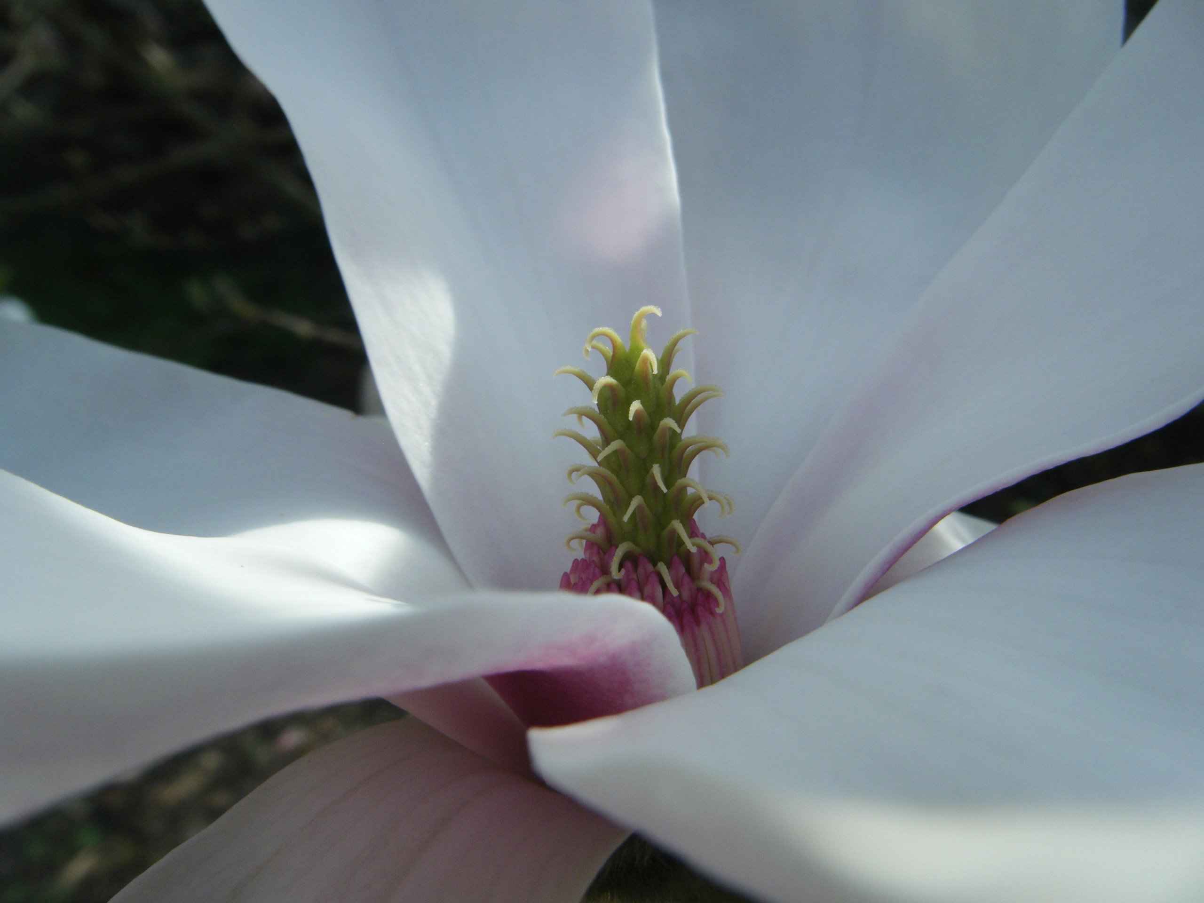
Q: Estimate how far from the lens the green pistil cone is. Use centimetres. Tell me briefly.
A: Its depth is about 12.0 cm.
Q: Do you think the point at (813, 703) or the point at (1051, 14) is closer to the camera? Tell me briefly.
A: The point at (813, 703) is closer to the camera.
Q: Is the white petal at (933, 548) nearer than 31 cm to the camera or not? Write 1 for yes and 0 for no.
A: 1
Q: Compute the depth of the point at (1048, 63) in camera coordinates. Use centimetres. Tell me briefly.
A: I'd estimate 13.5 cm.
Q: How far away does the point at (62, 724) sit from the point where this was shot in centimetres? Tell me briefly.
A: Around 8.4 cm.
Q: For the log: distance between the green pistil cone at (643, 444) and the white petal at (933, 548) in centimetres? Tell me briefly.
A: I get 2.3 cm.
